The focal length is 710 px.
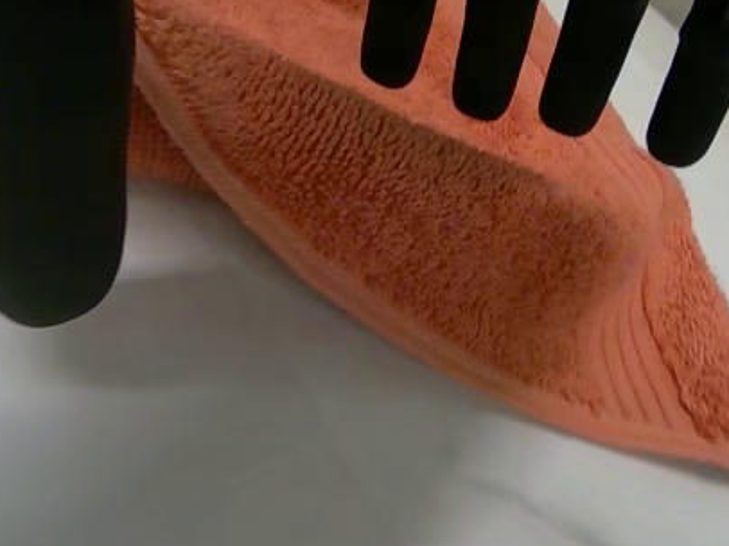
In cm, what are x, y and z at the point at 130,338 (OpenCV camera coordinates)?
(-6.0, 1.7, 18.4)

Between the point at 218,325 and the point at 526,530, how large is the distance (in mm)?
101

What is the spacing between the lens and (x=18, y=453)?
16.0cm

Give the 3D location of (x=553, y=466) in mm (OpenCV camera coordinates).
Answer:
(56, 57, 207)

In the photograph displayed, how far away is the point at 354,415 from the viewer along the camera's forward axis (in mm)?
194

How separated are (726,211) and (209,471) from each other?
0.323m

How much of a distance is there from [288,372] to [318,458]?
2.5 centimetres

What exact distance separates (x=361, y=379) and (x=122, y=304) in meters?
0.068

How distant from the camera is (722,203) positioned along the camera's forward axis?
15.00 inches

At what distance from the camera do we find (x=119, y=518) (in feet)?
0.522

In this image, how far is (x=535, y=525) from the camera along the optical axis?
194mm

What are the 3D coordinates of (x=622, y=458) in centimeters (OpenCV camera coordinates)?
(8.0, 5.8, 21.6)

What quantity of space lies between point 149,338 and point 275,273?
43 mm

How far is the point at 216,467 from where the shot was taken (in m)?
0.173

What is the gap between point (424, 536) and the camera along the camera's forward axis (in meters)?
0.181

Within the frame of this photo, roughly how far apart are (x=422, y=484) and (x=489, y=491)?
20 millimetres

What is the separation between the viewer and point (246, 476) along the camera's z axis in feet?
0.571

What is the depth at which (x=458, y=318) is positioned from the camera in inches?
8.44
